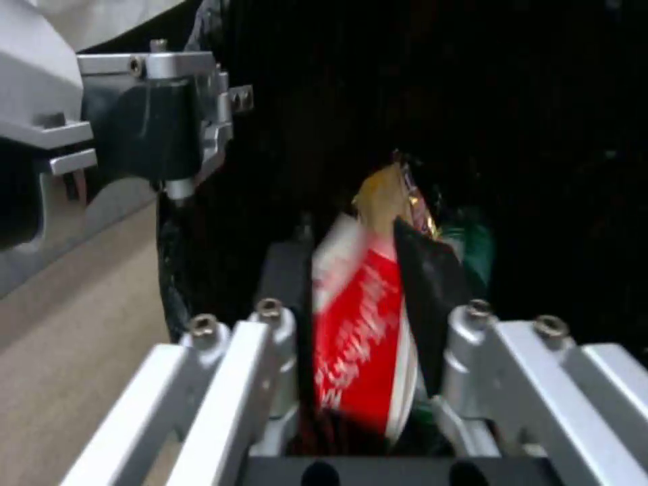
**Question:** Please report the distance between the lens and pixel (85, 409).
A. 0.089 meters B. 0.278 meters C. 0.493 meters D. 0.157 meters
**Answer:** C. 0.493 meters

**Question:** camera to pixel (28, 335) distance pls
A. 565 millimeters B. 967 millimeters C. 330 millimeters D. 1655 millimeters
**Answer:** A. 565 millimeters

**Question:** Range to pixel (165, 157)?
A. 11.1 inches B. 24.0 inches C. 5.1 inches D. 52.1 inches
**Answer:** C. 5.1 inches

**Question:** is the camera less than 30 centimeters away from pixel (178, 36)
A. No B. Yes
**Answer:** A. No

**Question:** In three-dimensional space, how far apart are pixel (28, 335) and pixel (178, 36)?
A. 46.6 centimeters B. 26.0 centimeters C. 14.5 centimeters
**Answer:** A. 46.6 centimeters

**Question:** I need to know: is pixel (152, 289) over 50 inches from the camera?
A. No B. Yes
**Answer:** A. No

